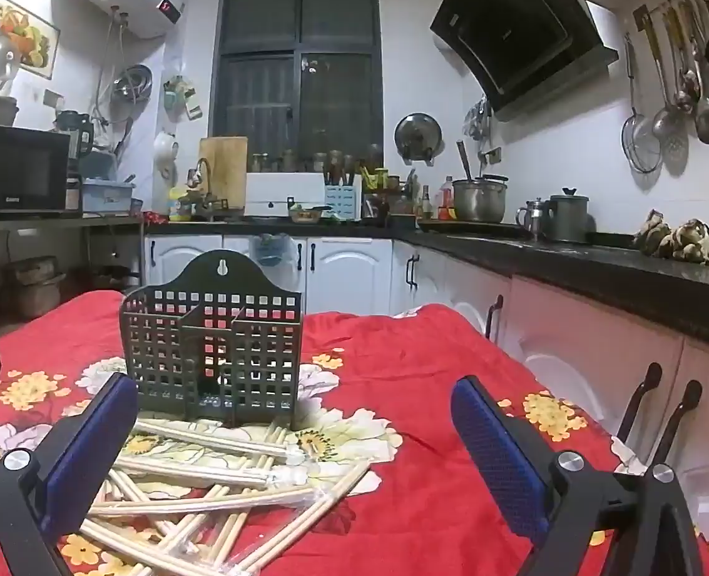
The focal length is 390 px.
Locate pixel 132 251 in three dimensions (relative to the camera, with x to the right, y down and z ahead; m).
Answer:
(-1.120, -0.184, 1.720)

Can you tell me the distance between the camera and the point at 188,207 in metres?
2.176

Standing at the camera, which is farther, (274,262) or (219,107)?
(219,107)

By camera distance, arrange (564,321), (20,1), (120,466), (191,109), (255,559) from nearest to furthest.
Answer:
1. (255,559)
2. (120,466)
3. (564,321)
4. (20,1)
5. (191,109)

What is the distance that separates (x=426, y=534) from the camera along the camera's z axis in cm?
21.5

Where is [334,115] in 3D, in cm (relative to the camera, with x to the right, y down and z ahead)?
(-10.6, -113.7, 236.3)

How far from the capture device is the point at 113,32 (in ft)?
5.090

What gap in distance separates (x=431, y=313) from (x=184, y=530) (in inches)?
23.95

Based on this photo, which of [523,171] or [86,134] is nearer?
[86,134]

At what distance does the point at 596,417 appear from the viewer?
14.26 inches

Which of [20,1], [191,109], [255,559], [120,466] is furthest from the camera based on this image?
[191,109]

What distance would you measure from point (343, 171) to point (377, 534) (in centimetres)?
227.7

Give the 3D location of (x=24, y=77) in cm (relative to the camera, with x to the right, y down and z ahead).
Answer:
(-139.4, -92.1, 100.6)

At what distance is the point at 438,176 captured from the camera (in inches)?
90.99

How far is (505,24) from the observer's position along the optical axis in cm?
111.9

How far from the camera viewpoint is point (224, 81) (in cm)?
231.5

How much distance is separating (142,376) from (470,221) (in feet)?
4.405

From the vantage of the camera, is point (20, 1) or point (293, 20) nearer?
point (20, 1)

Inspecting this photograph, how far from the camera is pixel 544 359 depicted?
1.647 feet

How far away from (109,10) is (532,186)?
228.6cm

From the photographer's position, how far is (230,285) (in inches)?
15.47

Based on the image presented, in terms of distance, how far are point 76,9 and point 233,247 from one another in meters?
1.603

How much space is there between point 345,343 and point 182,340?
29.3 cm
